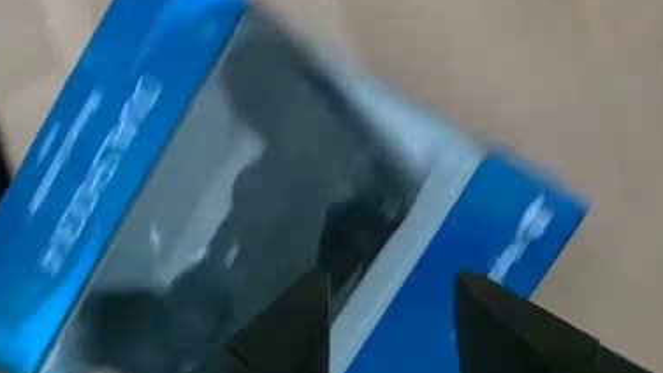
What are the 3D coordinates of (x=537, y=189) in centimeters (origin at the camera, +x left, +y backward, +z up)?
(-6.7, -18.5, -0.1)

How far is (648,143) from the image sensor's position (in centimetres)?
23.6

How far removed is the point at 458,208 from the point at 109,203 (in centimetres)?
12.7

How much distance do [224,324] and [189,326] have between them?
0.052ft

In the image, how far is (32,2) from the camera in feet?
0.971

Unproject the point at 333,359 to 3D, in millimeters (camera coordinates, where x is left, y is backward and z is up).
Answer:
(-1, -202, -62)

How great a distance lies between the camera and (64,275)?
0.716 feet

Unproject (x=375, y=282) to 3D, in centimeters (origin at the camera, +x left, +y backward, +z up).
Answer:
(-1.6, -20.9, -3.5)

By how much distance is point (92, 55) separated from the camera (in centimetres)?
21.4

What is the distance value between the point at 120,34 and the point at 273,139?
6.9 centimetres

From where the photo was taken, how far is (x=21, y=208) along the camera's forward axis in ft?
0.725

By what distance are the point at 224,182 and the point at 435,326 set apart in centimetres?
10.5

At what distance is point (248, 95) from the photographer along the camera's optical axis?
230 mm

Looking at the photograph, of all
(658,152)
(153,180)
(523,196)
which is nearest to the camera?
(523,196)

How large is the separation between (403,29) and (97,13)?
153 millimetres

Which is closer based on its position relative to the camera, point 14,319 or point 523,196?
point 523,196

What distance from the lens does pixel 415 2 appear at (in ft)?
0.843

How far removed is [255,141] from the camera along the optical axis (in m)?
0.234

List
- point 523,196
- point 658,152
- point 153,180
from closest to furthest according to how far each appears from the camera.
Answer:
point 523,196, point 153,180, point 658,152

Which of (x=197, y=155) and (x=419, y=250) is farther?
(x=197, y=155)

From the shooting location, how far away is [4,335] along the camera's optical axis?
8.79 inches

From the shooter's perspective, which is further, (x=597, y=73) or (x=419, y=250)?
(x=597, y=73)

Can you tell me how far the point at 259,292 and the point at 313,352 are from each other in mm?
159
